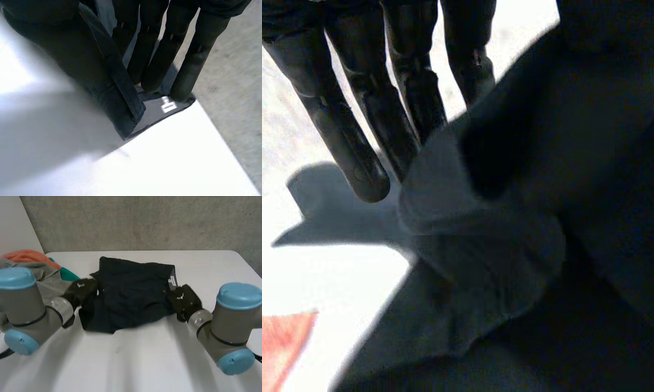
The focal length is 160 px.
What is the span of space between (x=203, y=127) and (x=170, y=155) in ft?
0.825

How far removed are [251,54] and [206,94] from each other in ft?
0.595

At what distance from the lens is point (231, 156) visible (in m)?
0.535

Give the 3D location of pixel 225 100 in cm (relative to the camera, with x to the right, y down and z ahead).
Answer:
(32.8, 1.2, 54.9)

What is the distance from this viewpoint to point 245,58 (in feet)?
1.663

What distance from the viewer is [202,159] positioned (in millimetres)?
367

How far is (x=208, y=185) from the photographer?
1.108ft

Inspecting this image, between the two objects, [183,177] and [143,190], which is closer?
[143,190]

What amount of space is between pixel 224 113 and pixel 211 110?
43 mm

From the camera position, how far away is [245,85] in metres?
0.512

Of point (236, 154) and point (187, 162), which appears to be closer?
point (187, 162)

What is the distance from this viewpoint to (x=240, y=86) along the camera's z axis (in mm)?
521

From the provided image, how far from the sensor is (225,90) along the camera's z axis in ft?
1.787

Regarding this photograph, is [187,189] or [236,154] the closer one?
[187,189]

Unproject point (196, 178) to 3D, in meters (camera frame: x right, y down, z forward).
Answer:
(0.132, 0.163, 0.315)

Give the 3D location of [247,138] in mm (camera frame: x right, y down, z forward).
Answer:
(388, 137, 525)

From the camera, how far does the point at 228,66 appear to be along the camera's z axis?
21.07 inches

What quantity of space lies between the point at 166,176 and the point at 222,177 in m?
0.255

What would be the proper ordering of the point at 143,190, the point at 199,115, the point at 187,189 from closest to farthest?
the point at 143,190
the point at 187,189
the point at 199,115

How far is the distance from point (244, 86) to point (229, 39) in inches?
6.36

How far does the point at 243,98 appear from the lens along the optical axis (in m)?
0.519

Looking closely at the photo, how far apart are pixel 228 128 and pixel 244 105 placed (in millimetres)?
93

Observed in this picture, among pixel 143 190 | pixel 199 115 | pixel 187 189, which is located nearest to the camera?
pixel 143 190
